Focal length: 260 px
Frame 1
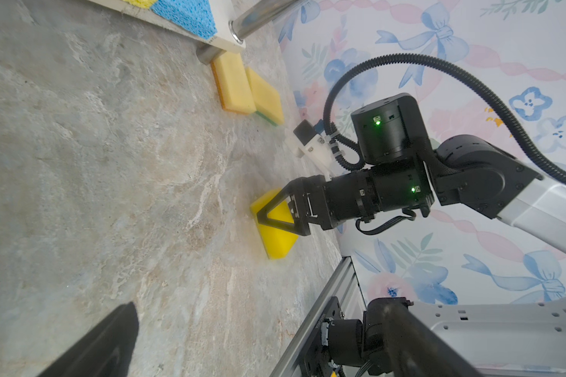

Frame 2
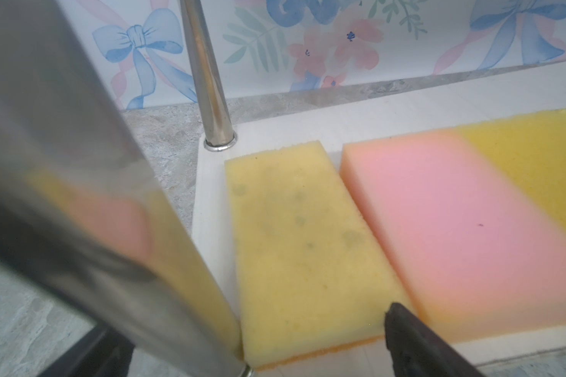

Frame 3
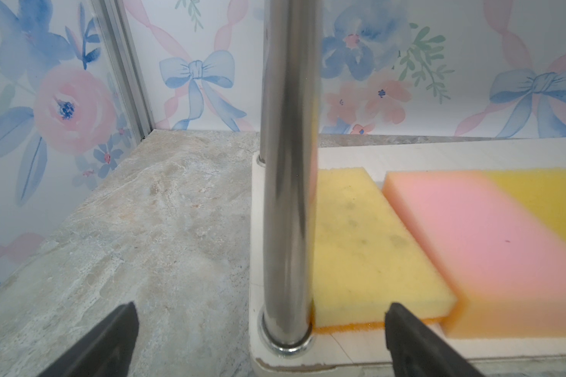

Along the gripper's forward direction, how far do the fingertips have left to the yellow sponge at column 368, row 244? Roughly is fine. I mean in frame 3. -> About 0.05 m, forward only.
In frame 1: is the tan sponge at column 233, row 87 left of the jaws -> Yes
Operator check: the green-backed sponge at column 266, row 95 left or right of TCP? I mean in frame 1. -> The answer is right.
